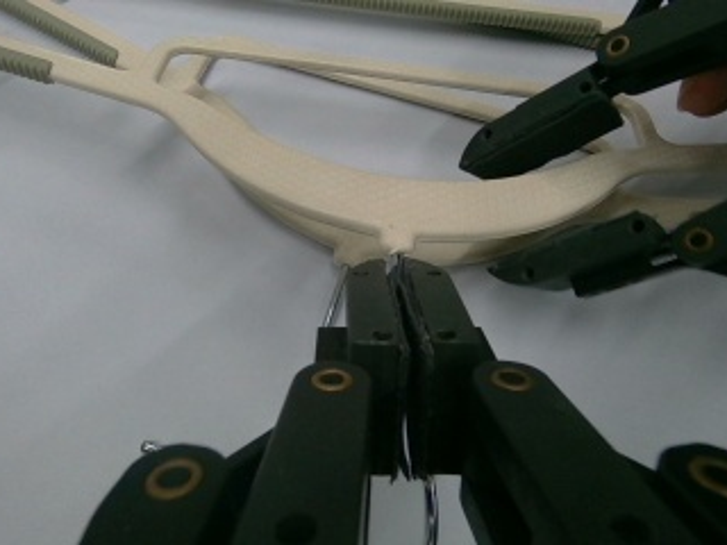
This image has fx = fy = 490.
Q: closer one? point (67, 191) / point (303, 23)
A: point (67, 191)
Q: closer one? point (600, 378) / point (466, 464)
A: point (466, 464)
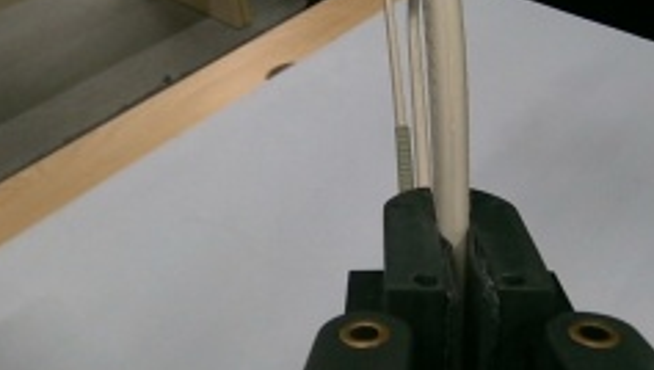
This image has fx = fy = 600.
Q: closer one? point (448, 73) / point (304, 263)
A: point (448, 73)
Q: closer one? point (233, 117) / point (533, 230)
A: point (533, 230)
